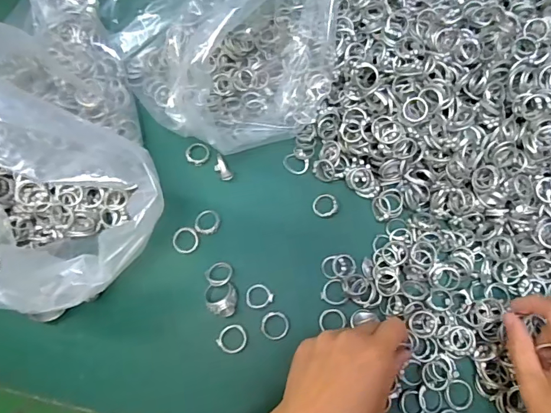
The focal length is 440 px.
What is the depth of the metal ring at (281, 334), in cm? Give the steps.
Edges: (260, 326), (289, 325)
Actual size ≈ 2.4 cm
Size in pixels = √((289 − 260)² + (326 − 325)²) = 29 px
Distance from the camera = focal length × actual size ÷ size in pixels = 440 × 2.4 ÷ 29 = 36.4 cm
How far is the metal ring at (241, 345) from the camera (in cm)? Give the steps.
Edges: (215, 339), (248, 339)
Actual size ≈ 2.6 cm
Size in pixels = 248 − 215 = 33 px
Distance from the camera = focal length × actual size ÷ size in pixels = 440 × 2.6 ÷ 33 = 34.7 cm
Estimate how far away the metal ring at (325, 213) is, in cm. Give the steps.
Edges: (311, 205), (339, 205)
Actual size ≈ 2.4 cm
Size in pixels = 339 − 311 = 28 px
Distance from the camera = focal length × actual size ÷ size in pixels = 440 × 2.4 ÷ 28 = 37.7 cm
